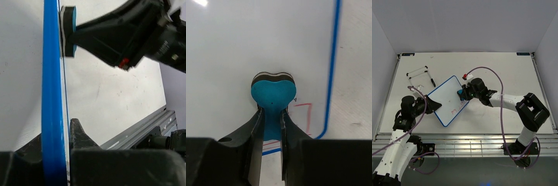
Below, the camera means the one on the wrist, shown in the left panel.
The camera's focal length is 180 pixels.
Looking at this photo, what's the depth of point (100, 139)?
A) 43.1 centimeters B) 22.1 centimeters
A
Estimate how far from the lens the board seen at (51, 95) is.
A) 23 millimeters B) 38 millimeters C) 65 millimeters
C
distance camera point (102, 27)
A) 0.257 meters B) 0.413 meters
A
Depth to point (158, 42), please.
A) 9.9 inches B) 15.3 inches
A
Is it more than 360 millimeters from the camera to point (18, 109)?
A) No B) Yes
A
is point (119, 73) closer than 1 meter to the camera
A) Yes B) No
A
